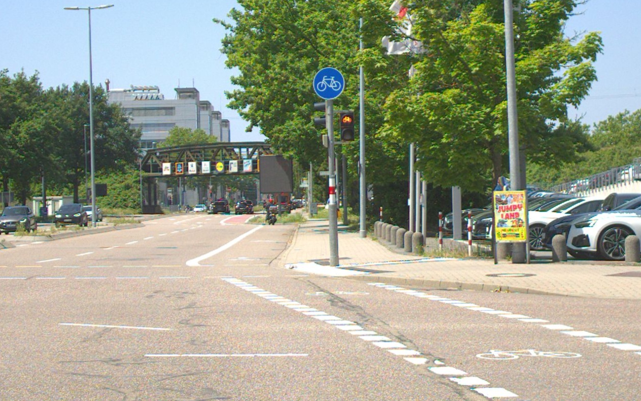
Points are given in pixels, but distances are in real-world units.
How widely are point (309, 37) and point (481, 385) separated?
173 feet

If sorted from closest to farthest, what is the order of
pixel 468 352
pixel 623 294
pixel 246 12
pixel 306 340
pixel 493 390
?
pixel 493 390
pixel 468 352
pixel 306 340
pixel 623 294
pixel 246 12

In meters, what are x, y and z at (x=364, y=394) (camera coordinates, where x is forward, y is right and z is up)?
(12.23, 0.31, -1.35)

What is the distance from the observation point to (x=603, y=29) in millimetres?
34548

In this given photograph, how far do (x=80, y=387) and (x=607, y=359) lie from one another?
15.0ft

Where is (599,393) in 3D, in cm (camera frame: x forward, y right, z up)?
(1233, 198, -136)

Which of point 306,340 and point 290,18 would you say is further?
point 290,18

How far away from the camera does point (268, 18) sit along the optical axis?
65413 millimetres

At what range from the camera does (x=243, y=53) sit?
225 ft

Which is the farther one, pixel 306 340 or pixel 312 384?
pixel 306 340

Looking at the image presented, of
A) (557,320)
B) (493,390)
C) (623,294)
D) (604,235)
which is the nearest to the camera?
(493,390)

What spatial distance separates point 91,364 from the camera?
47.0 ft

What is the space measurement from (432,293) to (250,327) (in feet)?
20.3

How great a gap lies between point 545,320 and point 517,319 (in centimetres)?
31

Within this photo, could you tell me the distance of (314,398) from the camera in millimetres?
12036

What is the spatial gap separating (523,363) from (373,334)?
2.76m

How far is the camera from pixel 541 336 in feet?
55.0

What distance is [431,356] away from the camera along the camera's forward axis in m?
14.9

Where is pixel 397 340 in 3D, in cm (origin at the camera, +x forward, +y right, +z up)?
(1620, 72, -130)

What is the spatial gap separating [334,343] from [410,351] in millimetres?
1069

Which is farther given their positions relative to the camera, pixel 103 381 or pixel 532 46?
pixel 532 46

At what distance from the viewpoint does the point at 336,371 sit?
13.7 m

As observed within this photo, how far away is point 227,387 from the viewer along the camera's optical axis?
1272cm
